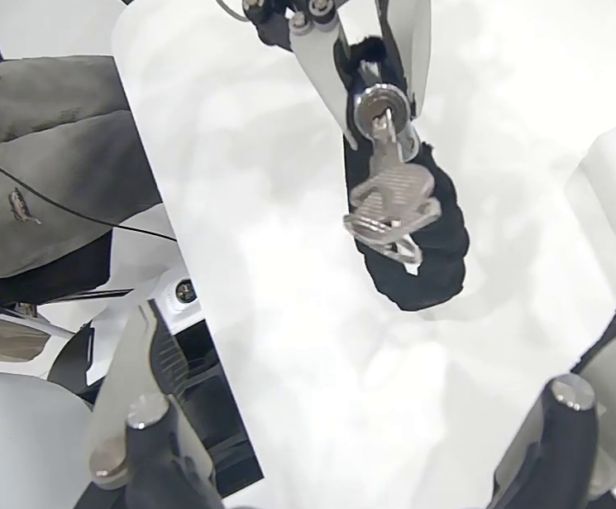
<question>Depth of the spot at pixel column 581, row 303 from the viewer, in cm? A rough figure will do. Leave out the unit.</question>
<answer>30</answer>
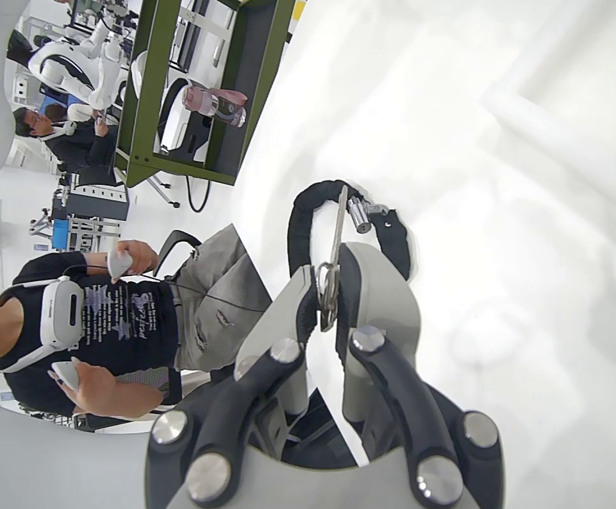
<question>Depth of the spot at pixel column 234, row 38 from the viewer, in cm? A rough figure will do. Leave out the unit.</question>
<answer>119</answer>
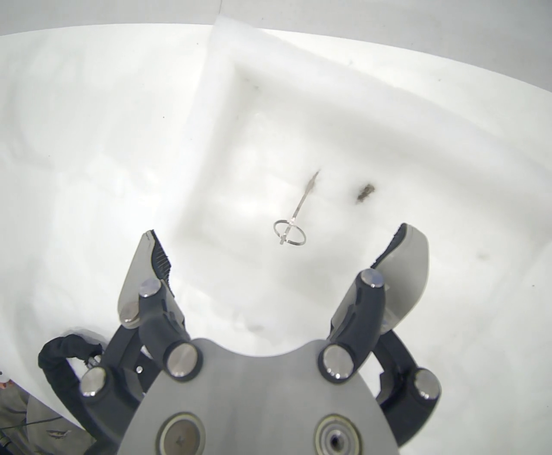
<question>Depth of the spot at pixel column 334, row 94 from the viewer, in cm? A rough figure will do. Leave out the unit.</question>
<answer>13</answer>
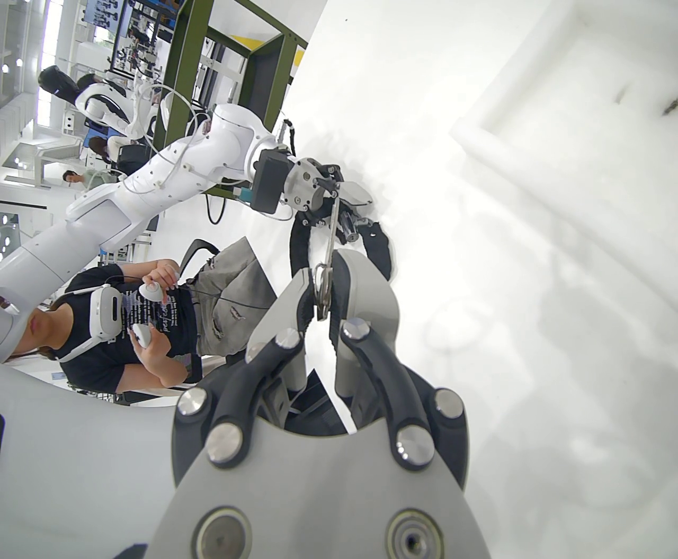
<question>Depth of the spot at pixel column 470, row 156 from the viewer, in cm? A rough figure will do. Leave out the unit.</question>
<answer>27</answer>
